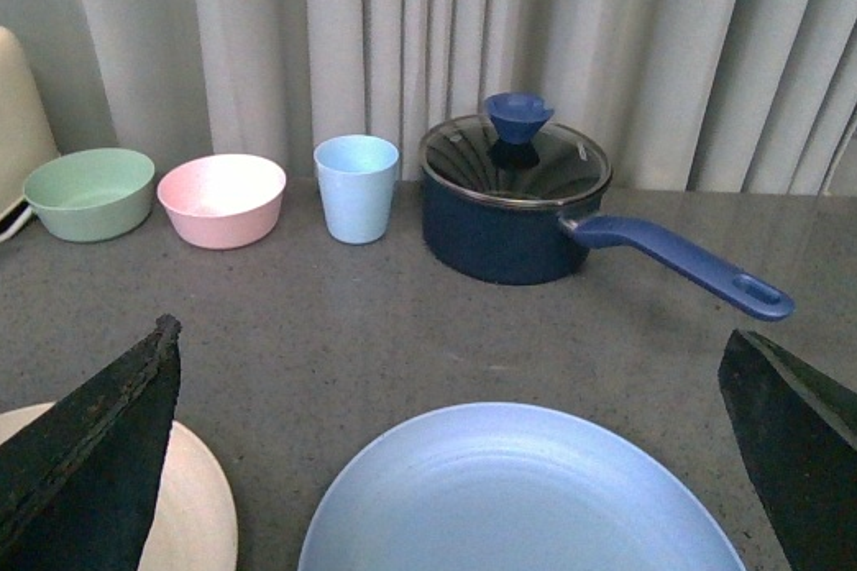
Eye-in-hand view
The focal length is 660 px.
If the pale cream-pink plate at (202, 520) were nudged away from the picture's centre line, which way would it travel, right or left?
left
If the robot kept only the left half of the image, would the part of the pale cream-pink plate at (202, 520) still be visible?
yes
